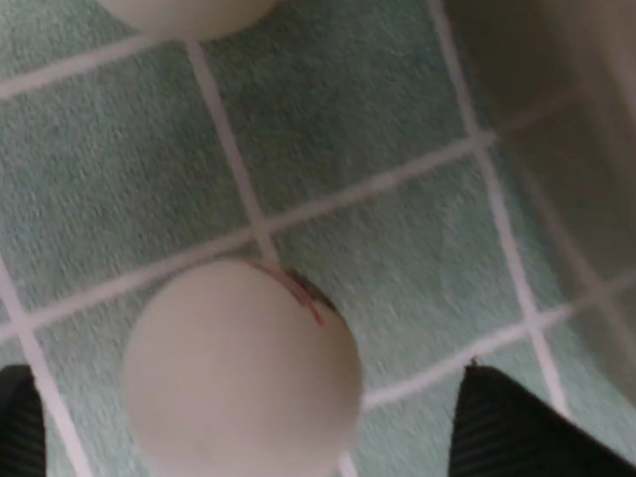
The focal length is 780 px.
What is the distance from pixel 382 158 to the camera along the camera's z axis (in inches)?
6.09

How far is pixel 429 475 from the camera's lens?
16.4 cm

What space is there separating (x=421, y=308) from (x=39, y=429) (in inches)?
3.17

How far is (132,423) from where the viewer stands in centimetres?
12.4

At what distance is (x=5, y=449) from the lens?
0.095 m

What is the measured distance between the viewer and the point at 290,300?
12.1cm

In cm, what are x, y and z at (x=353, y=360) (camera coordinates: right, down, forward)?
(0.6, 2.0, 12.7)

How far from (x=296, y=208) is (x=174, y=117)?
2.9cm

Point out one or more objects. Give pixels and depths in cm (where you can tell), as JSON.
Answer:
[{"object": "bin wall", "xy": [629, 168]}, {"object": "white ball", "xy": [238, 382], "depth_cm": 11.5}]

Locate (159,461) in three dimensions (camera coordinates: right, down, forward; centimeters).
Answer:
(-2.5, 3.5, 12.1)

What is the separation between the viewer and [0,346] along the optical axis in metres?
0.137

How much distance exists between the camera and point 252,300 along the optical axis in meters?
0.118

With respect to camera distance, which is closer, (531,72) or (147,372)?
(147,372)

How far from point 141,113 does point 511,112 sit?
7.2 centimetres

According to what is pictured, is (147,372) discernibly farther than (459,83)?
No

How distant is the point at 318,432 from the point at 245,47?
7.1 centimetres

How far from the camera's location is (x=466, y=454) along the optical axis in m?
0.116
